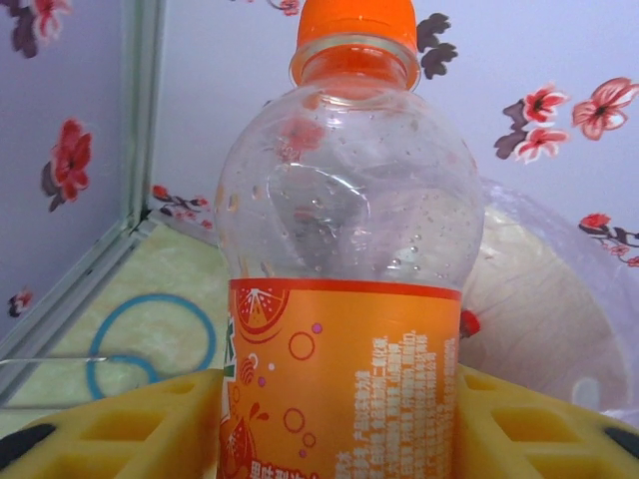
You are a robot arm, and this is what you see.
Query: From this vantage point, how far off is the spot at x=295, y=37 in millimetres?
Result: 453 mm
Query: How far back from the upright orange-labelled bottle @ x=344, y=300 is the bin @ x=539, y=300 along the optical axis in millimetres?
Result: 362 mm
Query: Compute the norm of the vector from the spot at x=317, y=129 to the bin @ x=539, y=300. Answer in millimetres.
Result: 427 mm
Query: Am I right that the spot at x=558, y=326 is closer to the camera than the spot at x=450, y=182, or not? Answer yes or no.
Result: no
